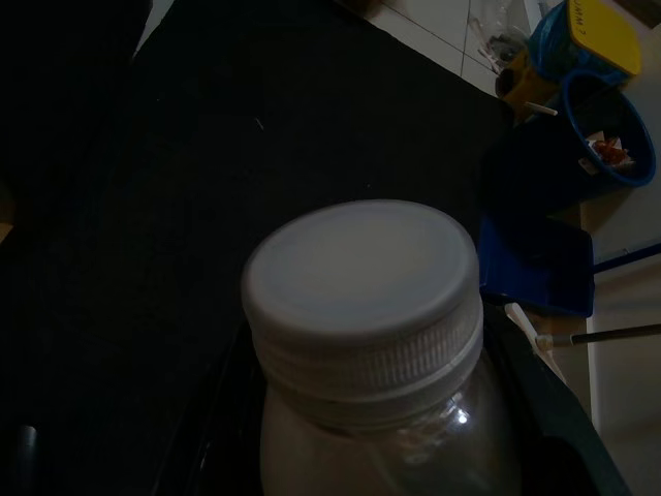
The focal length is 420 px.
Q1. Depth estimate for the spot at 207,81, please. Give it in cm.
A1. It's about 63.0 cm away.

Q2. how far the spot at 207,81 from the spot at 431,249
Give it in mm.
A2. About 650 mm apart.

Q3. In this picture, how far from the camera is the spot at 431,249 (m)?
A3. The camera is 0.067 m from the spot at 431,249.

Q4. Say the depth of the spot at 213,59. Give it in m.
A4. 0.649 m, roughly.

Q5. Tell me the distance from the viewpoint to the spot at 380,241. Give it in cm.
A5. 6.8 cm.

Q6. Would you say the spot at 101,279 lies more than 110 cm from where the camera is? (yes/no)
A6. No.

